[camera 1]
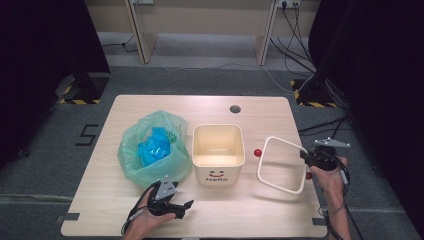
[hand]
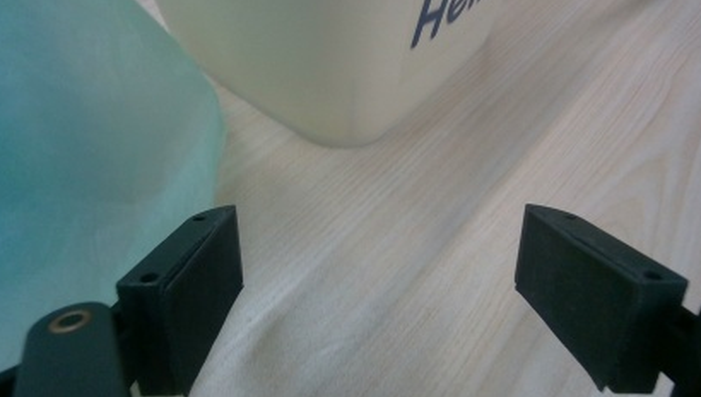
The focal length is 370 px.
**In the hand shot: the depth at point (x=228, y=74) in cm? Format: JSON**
{"value_cm": 17.7}

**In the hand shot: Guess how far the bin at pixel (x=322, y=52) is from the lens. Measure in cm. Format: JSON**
{"value_cm": 13.1}

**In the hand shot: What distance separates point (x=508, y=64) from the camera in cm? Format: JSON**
{"value_cm": 20.3}

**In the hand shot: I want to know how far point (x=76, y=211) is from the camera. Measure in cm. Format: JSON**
{"value_cm": 14.0}

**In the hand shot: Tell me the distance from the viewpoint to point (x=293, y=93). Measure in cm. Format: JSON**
{"value_cm": 15.4}

